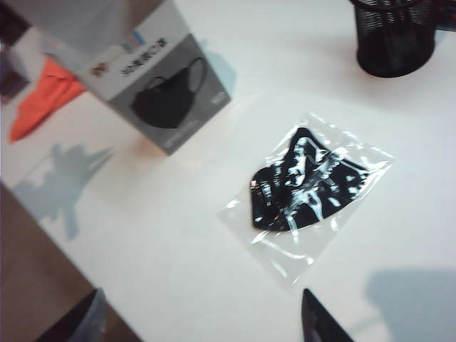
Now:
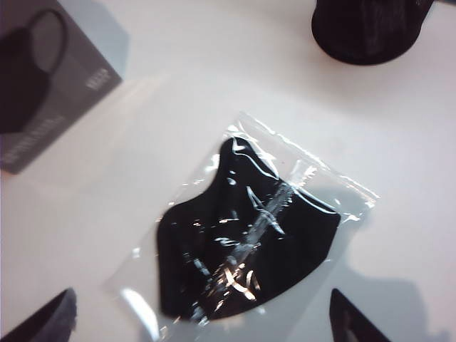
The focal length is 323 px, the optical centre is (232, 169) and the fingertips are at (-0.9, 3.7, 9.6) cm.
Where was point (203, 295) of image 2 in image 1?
[277, 218]
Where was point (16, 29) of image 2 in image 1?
[183, 68]
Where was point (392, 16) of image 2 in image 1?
[407, 43]
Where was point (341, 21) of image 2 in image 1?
[373, 50]
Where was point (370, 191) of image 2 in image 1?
[391, 156]
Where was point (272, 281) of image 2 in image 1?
[321, 210]
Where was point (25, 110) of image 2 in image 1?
[180, 114]
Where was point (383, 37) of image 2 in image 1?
[402, 57]
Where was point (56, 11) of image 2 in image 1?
[202, 59]
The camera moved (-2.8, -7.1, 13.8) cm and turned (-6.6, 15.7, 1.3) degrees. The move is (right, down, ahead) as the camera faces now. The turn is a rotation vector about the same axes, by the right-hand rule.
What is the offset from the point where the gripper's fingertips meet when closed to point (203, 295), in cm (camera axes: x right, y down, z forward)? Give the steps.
In image 1: (277, 218)
Lens distortion: small
Corrected for the turn = (277, 218) rotated by (6.6, -15.7, -1.3) degrees = (189, 180)
Disparity in y = 180 - 295 = -115 px
Pixels from centre = 180 - 169 = 11 px
Depth = (focal length * move down - pixels from centre * move ahead) / disparity = (323 * (-7.1) - 11 * 13.8) / (-115) = (-2293.3 - 151.8) / (-115) = -2445.1 / (-115) = 21.3 cm
Right of the camera = (x - centre x) * depth / focal length = (203 - 232) * 21.3 / 323 = -1.9 cm
Down from the camera = (y - centre y) * depth / focal length = (295 - 169) * 21.3 / 323 = 8.3 cm
From the fingertips = (right, down, depth) - fingertips = (-1.9, 8.3, 21.3) - (-0.9, 3.7, 9.6) = (-1.0, 4.6, 11.7) cm
Between the fingers? no
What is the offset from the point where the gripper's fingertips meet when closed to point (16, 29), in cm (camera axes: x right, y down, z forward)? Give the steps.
In image 1: (183, 68)
Lens distortion: small
Corrected for the turn = (183, 68) rotated by (6.6, -15.7, -1.3) degrees = (78, 16)
Disparity in x = 78 - 16 = 62 px
Pixels from centre = 78 - 232 = -154 px
Depth = (focal length * move right - pixels from centre * move ahead) / disparity = (323 * (-2.8) - (-154) * 13.8) / 62 = (-904.4 - (-2125.2)) / 62 = 1220.8 / 62 = 19.7 cm
Right of the camera = (x - centre x) * depth / focal length = (16 - 232) * 19.7 / 323 = -13.2 cm
Down from the camera = (y - centre y) * depth / focal length = (29 - 169) * 19.7 / 323 = -8.5 cm
From the fingertips = (right, down, depth) - fingertips = (-13.2, -8.5, 19.7) - (-0.9, 3.7, 9.6) = (-12.3, -12.2, 10.1) cm
Between the fingers? no
